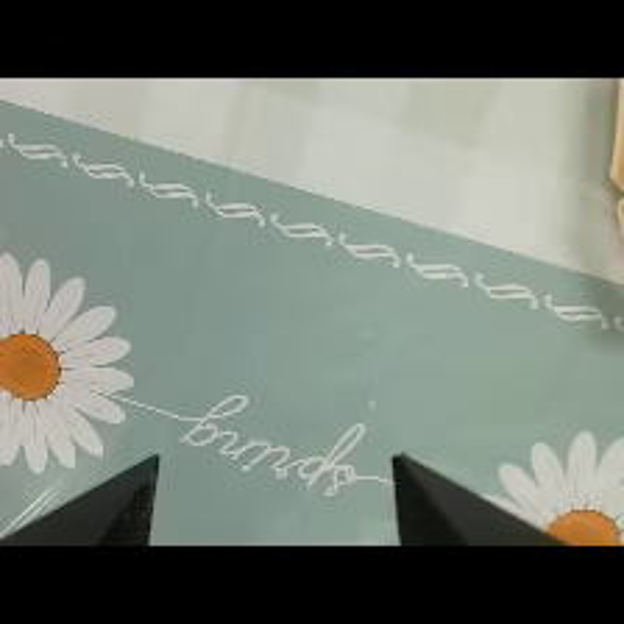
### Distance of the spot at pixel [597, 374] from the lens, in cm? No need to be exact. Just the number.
32

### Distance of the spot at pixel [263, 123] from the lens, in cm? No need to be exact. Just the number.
31

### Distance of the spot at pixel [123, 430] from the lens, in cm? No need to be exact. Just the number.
35

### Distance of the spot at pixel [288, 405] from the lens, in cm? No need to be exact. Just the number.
34

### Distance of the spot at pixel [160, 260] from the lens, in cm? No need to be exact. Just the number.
33

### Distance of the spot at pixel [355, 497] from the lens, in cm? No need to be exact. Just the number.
35

